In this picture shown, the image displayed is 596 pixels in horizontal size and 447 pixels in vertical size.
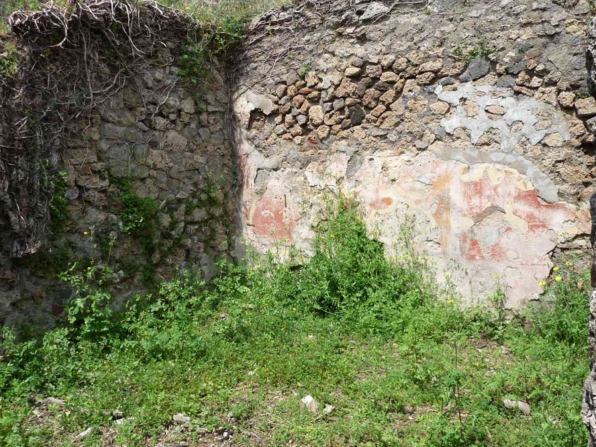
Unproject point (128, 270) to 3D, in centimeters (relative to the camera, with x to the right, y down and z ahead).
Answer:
(-155, 43, 427)

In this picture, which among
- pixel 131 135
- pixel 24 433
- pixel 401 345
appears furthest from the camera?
pixel 131 135

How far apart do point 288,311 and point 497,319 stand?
1.69 meters

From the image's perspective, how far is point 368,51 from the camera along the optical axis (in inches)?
176

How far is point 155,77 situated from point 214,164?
1.07 meters

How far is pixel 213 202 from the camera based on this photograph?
16.5ft

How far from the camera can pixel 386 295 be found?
4.09 meters

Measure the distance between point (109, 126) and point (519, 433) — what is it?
3895 millimetres

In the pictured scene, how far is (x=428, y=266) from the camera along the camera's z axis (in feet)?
13.6

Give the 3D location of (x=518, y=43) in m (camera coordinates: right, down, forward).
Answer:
(1.76, -1.44, 3.77)

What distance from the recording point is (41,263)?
3.73 m

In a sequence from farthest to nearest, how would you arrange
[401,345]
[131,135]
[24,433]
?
[131,135] → [401,345] → [24,433]

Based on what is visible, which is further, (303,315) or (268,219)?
(268,219)

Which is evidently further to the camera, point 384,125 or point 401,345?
point 384,125

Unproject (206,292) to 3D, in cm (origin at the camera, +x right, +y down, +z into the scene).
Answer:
(-88, 66, 453)

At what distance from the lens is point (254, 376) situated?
331 centimetres

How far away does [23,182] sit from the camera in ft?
11.8

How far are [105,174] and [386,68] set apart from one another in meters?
2.74

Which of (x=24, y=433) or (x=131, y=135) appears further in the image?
(x=131, y=135)

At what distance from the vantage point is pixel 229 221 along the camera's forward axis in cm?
520

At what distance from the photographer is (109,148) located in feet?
13.9

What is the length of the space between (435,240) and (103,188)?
2.95 m

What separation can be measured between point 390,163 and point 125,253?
2559mm
